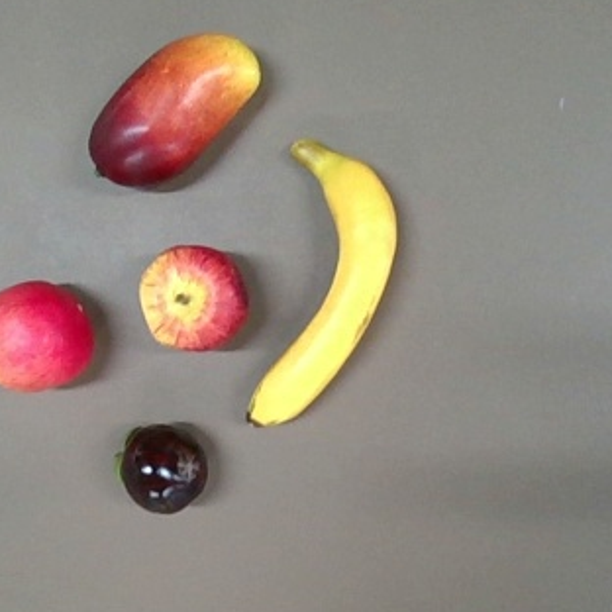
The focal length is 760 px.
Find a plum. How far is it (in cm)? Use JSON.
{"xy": [167, 469], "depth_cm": 51.1}
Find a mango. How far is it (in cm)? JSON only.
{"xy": [175, 106], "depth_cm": 46.7}
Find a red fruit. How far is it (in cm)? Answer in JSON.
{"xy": [32, 334], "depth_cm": 49.3}
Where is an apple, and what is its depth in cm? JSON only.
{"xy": [193, 295], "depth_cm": 47.5}
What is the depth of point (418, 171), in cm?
50.3
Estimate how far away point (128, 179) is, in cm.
49.5
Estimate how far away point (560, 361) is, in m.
0.508
